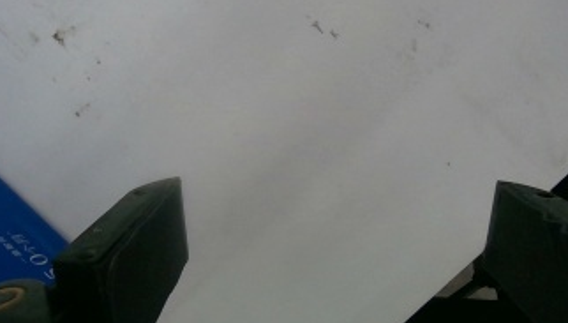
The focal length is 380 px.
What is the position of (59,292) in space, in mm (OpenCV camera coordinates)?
(-38, 22, 64)

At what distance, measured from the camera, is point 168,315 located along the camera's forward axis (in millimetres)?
227

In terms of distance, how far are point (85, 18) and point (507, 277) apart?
231mm

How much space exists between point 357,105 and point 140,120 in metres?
0.122

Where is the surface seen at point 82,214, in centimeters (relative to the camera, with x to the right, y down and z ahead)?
(-11.7, 3.1, 22.2)

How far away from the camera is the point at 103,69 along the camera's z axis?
216 millimetres

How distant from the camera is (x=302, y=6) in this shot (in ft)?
0.694

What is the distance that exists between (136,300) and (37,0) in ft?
0.686

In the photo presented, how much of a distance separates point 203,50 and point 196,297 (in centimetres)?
14.3

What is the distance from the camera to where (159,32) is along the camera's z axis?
21.4 centimetres

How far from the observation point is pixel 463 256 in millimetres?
222

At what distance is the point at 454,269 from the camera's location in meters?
0.223

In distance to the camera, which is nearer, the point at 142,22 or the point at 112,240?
the point at 112,240

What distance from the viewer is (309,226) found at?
221 millimetres

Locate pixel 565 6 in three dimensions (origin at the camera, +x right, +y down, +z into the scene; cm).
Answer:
(15.7, -8.7, 21.0)

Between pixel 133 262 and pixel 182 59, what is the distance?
16.3 cm

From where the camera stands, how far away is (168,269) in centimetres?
9.1

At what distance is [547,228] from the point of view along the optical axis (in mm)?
73

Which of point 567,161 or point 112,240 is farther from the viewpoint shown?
point 567,161

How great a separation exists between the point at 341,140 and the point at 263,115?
0.151ft
